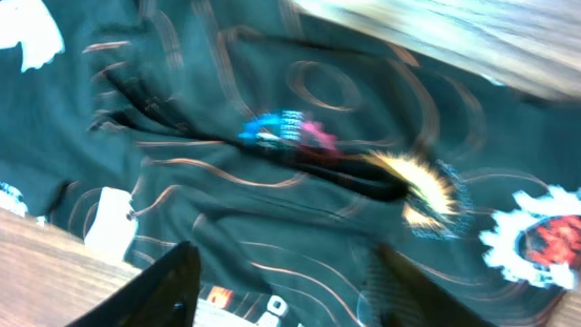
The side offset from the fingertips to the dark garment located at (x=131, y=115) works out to 2.8 in left.
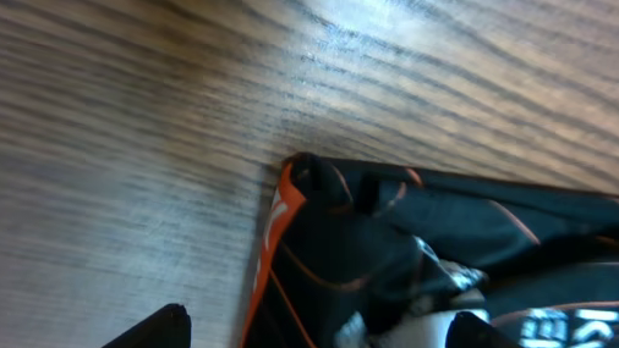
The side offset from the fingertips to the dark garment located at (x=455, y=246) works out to 1.8 in right.
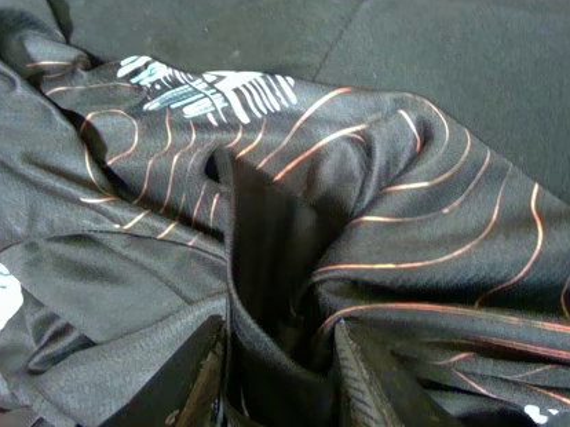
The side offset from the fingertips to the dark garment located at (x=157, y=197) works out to 1.8 in left.
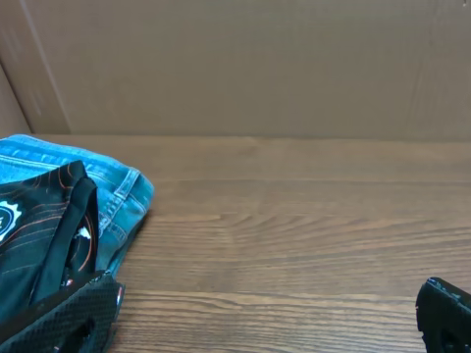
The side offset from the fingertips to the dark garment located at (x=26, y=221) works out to 7.5 in left.
